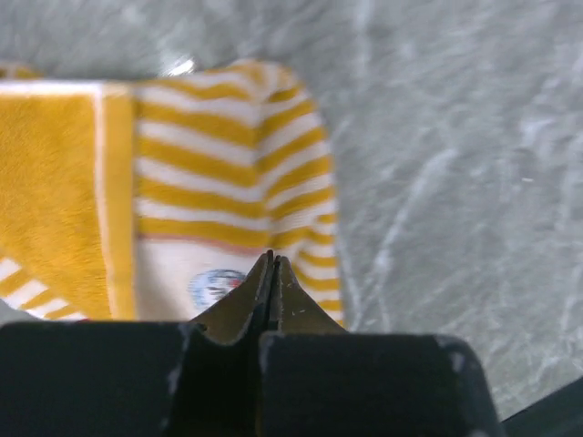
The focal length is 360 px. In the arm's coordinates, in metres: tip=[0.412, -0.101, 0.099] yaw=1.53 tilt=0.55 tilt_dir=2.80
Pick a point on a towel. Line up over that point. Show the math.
Towel: at (147, 191)
Going straight down, the gripper lands at: (267, 233)
Offset right in the picture ≈ -0.052 m
Offset up in the picture ≈ 0.027 m
Picture right, in the arm's axes = (cos(yaw), sin(yaw)) = (cos(1.53), sin(1.53)) = (0.041, 0.999)
Picture up, in the arm's axes = (-sin(yaw), cos(yaw)) = (-0.999, 0.041)
Move = offset right × picture right + offset up × picture up = -0.052 × (0.041, 0.999) + 0.027 × (-0.999, 0.041) = (-0.029, -0.051) m
Target = tip + move = (0.412, -0.101) + (-0.029, -0.051) = (0.383, -0.152) m
Distance to move = √((-0.029)² + (-0.051)²) = 0.059 m
Lined up before moving (within 0.02 m)? 0.059 ≥ 0.02, so no
